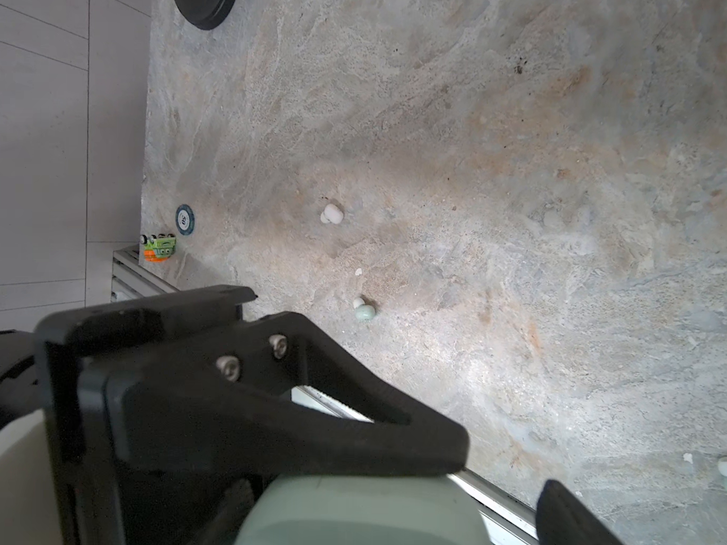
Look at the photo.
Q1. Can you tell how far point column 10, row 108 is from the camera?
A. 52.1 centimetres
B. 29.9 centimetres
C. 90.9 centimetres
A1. A. 52.1 centimetres

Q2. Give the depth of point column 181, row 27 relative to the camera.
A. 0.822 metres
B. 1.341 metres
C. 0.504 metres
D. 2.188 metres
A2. C. 0.504 metres

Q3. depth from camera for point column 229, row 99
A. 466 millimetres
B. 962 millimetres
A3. A. 466 millimetres

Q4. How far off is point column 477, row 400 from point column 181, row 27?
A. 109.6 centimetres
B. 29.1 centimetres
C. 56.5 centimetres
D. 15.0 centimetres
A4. C. 56.5 centimetres

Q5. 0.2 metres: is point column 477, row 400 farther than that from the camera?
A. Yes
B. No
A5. A. Yes

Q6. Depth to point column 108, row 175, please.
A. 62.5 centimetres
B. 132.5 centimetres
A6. A. 62.5 centimetres

